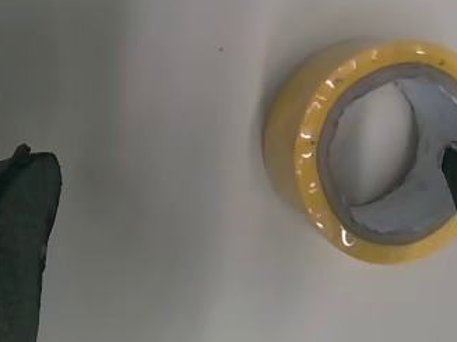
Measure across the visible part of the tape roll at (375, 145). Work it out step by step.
Real span ≈ 4.3 cm
Endpoints: (333, 243), (420, 42)
Span in the image = sqrt((420 - 333)^2 + (243 - 42)^2) = 219 px
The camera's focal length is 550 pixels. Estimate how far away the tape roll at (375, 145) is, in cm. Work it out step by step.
Depth = focal length * real span / span in the image = 550 * 4.3 / 219 = 10.8 cm
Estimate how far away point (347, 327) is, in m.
0.117
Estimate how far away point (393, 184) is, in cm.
11.9
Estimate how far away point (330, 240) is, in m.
0.105
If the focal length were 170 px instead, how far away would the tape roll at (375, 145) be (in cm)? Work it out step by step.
Depth = focal length * real span / span in the image = 170 * 4.3 / 219 = 3.3 cm
